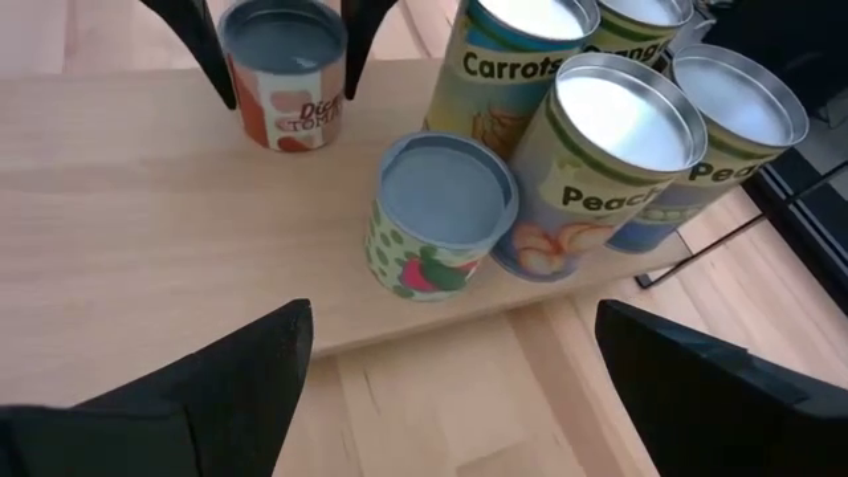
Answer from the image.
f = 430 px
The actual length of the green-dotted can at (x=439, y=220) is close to 79 mm.
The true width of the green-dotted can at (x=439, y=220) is 55 mm.
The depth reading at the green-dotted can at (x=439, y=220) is 184 mm.
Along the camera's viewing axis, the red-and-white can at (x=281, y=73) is 203 mm out.
